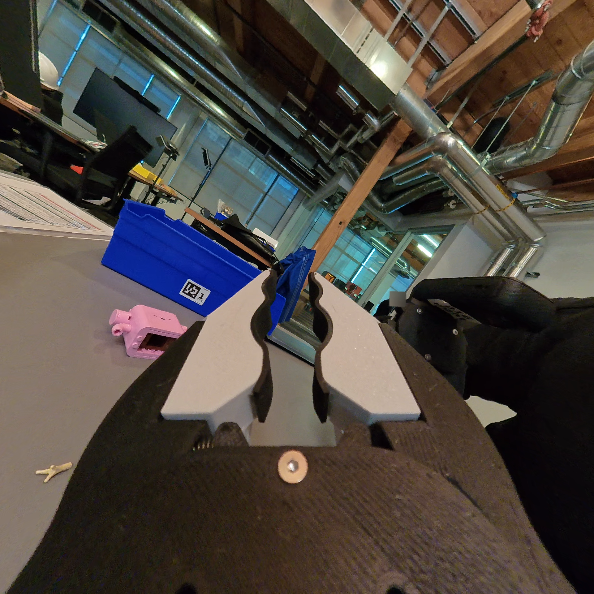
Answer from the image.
Okay, the point at (18, 198) versus the point at (278, 72): which one's closer to the camera?

The point at (18, 198).

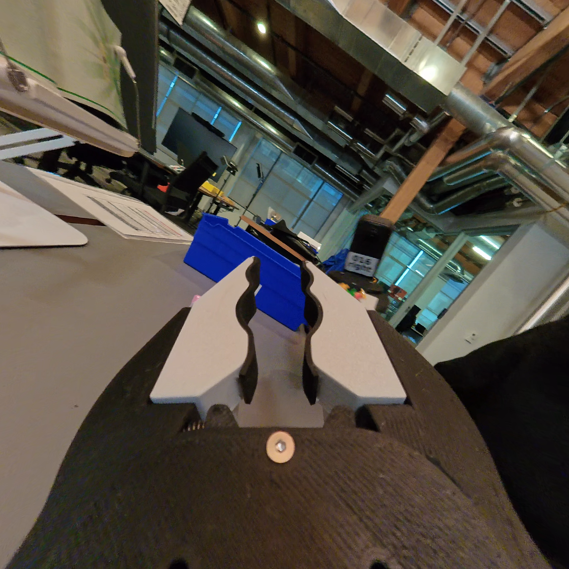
Okay, the point at (441, 240) versus the point at (498, 172): which one's closer to the camera?

The point at (498, 172).

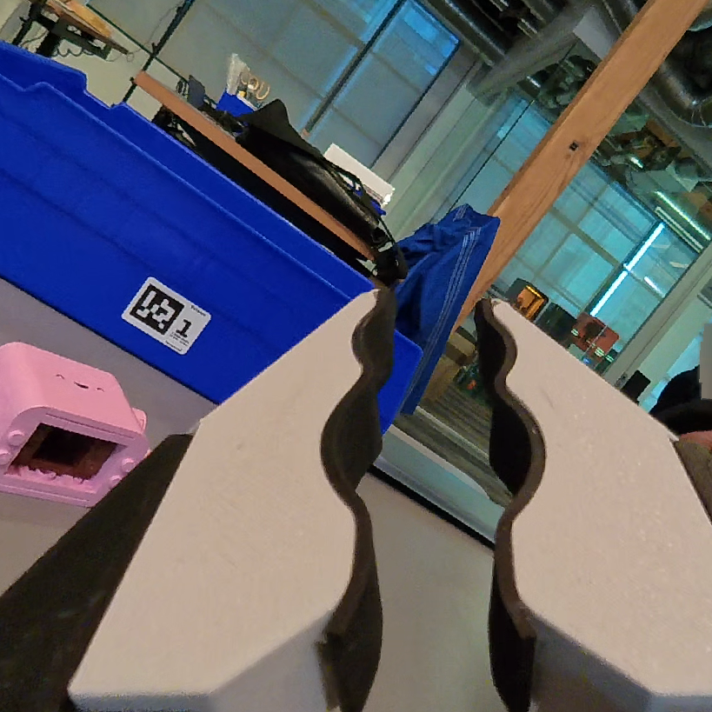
Okay, the point at (255, 497) versus the point at (710, 618): which one's closer to the camera?

The point at (710, 618).

